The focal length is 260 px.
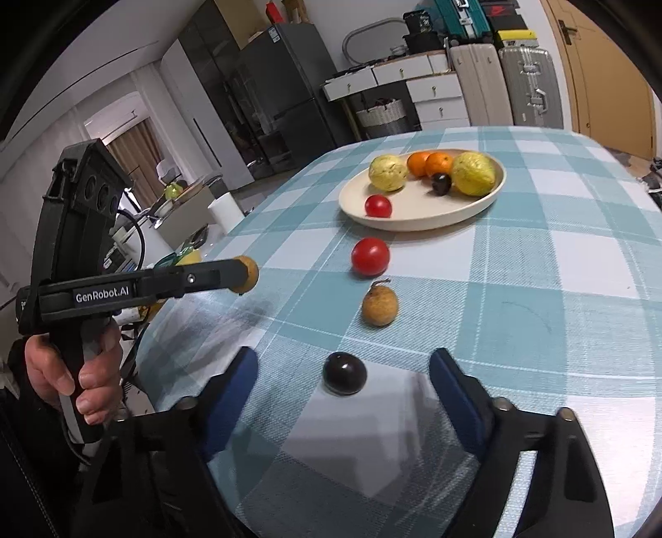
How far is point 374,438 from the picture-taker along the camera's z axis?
127mm

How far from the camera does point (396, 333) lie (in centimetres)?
17.5

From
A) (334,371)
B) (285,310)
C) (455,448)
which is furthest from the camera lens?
(285,310)

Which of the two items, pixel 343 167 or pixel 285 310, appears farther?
pixel 343 167

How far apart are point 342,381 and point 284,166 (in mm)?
2905

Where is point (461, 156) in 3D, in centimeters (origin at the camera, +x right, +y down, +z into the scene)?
(12.8, -14.0, 22.6)

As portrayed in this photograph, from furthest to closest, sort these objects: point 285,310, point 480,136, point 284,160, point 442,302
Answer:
point 284,160, point 480,136, point 285,310, point 442,302

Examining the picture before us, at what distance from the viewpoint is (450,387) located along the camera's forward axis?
0.286 feet

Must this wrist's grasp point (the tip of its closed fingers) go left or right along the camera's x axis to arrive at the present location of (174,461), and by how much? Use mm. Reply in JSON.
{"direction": "left", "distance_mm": 47}

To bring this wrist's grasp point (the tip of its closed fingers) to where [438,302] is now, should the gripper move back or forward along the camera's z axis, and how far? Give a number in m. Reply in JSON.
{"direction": "forward", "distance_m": 0.050}

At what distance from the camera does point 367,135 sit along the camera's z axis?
1797mm

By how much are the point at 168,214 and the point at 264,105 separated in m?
1.610

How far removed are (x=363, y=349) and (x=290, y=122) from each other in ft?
7.853

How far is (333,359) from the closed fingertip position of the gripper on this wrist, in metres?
0.022

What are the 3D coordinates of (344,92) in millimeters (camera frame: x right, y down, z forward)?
(15, -1477, 1527)

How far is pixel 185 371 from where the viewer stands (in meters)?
0.231

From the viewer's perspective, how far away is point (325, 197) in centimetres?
39.9

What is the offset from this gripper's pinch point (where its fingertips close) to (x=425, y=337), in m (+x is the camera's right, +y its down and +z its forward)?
(0.054, -0.002, 0.034)

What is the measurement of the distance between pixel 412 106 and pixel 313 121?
826mm

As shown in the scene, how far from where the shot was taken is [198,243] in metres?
0.825

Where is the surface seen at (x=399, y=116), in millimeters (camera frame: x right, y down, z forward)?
(424, -1273, 1561)

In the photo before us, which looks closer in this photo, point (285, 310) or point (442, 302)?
point (442, 302)

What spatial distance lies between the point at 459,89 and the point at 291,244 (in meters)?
1.674

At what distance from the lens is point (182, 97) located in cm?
212.8

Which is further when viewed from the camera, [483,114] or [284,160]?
[284,160]

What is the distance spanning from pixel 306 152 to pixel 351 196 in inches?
85.59

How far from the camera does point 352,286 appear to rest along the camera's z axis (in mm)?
229
